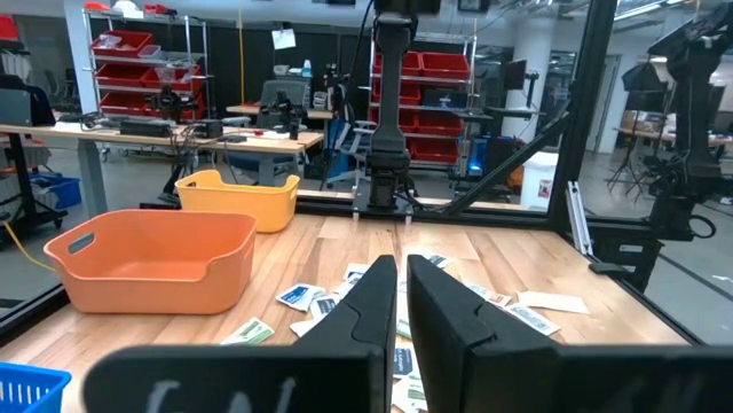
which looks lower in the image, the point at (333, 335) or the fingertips The point at (333, 335)
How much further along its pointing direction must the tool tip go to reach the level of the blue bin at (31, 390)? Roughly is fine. Approx. 4in
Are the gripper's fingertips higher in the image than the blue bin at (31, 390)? Yes
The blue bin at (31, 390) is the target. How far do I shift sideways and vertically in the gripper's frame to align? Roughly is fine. 10in to the left, 6in down
